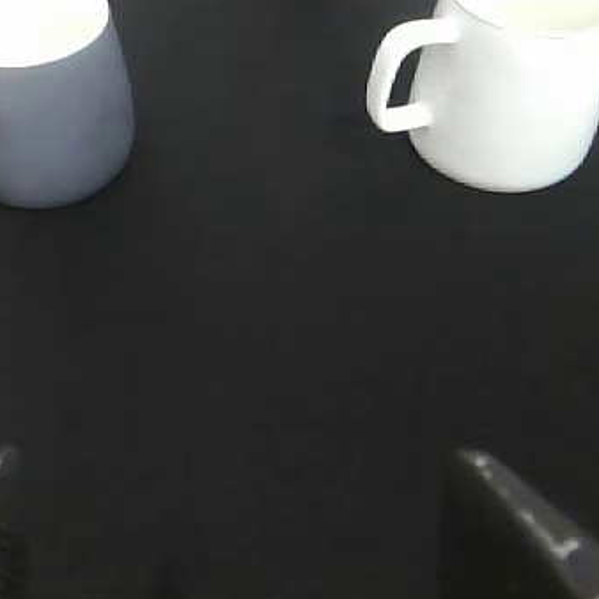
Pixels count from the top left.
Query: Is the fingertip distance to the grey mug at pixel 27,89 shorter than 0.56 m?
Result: Yes
